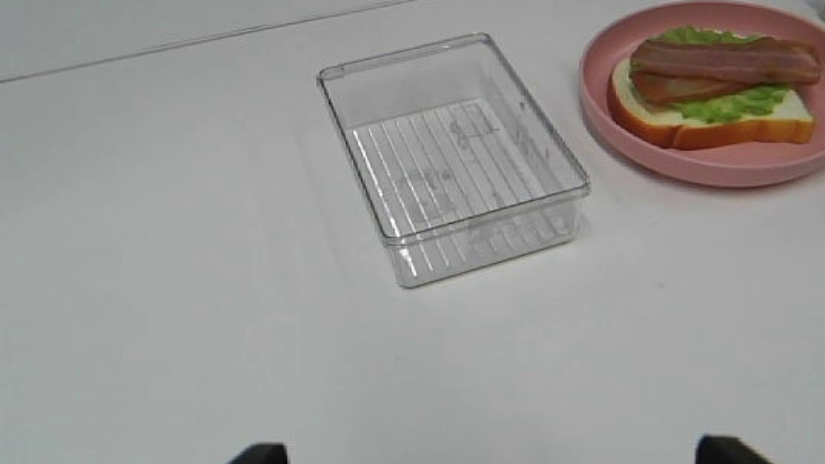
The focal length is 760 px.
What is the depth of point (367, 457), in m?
0.399
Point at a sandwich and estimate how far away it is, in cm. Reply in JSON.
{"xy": [698, 88], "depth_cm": 54.7}
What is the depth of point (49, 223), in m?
0.520
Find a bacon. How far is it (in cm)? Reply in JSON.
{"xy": [762, 59], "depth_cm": 56.2}
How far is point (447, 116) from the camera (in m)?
0.589
